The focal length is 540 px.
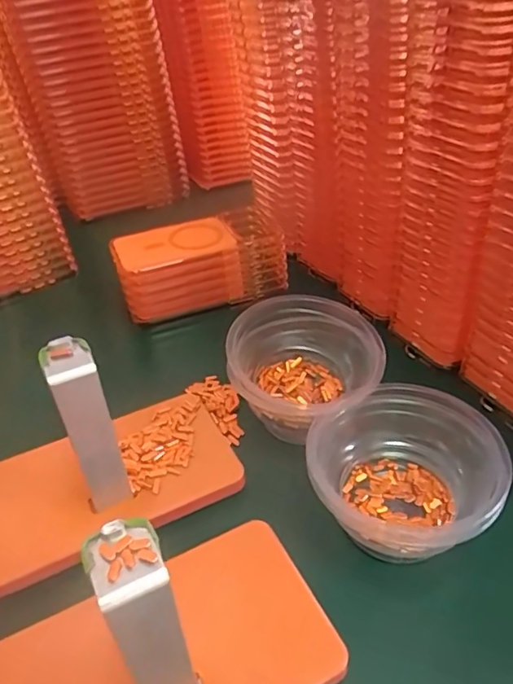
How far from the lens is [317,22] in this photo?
0.43 m

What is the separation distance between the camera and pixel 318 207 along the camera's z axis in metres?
0.53

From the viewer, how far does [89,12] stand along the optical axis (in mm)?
608

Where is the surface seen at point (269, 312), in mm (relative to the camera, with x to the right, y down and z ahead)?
(11, -23, 425)

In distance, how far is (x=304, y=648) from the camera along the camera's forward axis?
0.888ft

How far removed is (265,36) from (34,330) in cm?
39.7

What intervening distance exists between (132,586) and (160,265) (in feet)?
1.17

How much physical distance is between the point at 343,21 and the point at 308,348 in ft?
0.79

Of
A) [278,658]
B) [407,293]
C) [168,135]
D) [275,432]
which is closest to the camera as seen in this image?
[278,658]

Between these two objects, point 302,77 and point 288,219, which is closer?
point 302,77

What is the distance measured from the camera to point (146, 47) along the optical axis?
63.8 centimetres

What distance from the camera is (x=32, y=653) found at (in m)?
0.28

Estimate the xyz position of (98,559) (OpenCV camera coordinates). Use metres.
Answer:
(-0.059, 0.081, 0.200)

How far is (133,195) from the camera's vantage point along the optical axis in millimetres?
722

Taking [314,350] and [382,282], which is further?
[382,282]

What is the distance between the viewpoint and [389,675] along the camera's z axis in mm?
438

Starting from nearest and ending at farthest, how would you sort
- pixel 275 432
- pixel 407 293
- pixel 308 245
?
1. pixel 275 432
2. pixel 407 293
3. pixel 308 245

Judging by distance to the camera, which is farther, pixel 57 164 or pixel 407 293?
pixel 57 164

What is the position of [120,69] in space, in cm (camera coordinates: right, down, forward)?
(-16.0, -32.2, 63.9)

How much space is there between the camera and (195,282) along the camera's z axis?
1.679ft

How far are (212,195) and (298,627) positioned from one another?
61.6 centimetres

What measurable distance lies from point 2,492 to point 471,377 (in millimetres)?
350

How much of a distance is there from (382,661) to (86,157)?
649 millimetres
